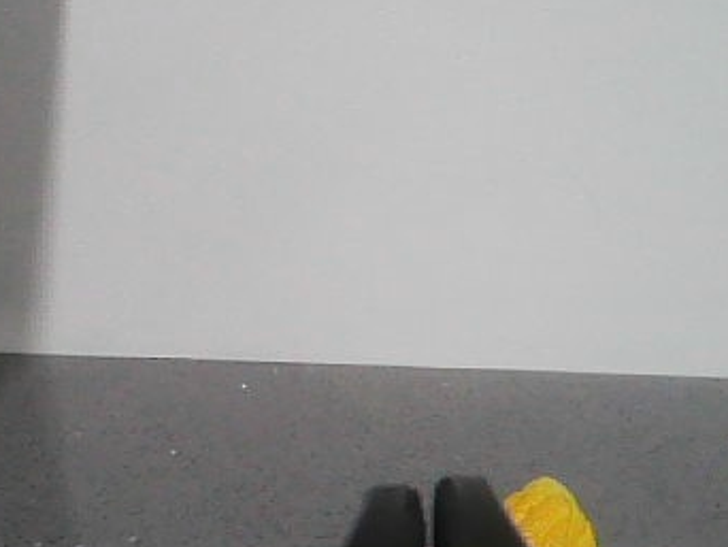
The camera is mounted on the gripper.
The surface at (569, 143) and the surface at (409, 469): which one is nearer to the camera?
the surface at (409, 469)
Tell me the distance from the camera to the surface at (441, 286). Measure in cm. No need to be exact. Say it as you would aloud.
sixty-six centimetres
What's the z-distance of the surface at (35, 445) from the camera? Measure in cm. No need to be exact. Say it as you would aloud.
fifty-four centimetres
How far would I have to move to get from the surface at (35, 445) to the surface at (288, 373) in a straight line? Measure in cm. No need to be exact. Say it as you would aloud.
sixteen centimetres
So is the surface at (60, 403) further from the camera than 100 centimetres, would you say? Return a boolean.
false
